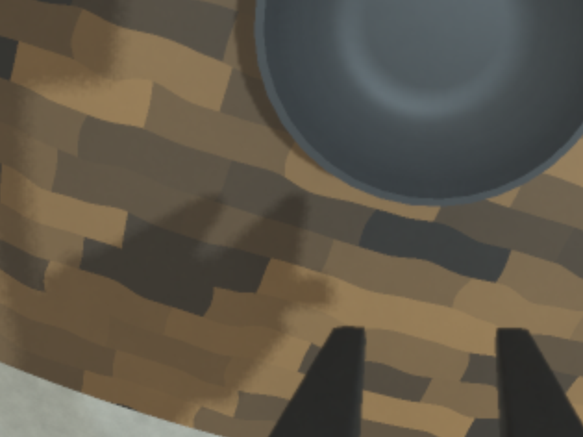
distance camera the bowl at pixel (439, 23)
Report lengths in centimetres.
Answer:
21.6
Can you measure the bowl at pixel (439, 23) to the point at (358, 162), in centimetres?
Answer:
5.8
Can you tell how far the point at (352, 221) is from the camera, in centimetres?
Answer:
25.7
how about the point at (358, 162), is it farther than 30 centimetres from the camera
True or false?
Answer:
false
